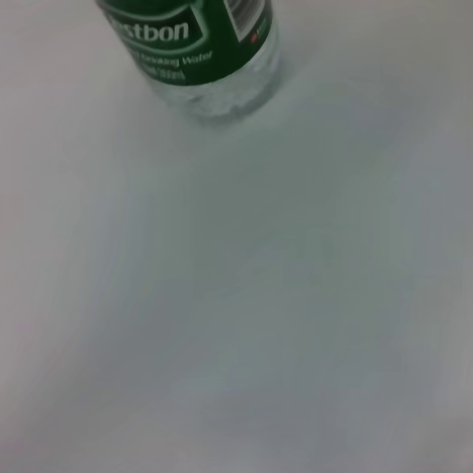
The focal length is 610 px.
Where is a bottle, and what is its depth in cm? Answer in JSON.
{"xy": [205, 53], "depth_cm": 21.7}
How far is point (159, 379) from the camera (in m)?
0.223
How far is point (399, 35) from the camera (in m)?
0.258
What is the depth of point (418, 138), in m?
0.239
